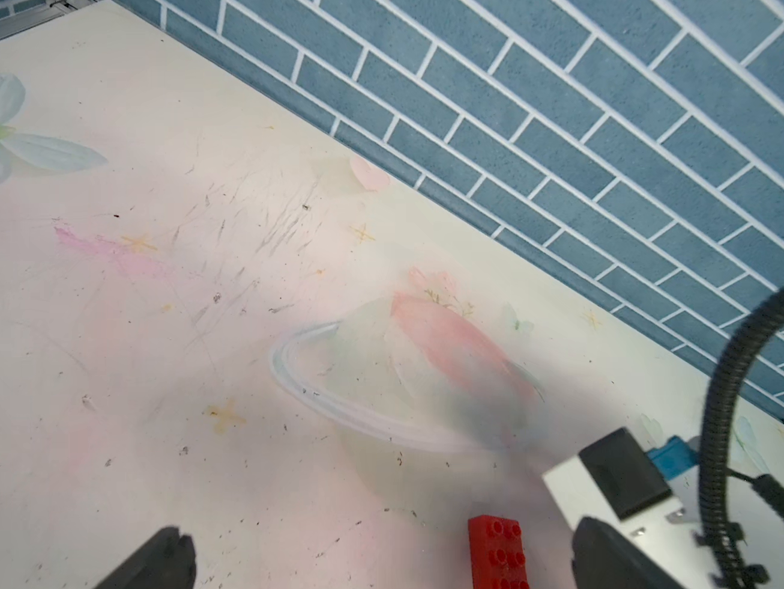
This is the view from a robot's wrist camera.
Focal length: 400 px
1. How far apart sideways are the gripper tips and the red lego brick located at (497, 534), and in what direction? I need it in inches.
3 inches right
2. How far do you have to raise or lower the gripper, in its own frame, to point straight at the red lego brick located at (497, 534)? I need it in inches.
7 inches down
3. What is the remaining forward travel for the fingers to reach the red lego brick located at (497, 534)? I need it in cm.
12 centimeters
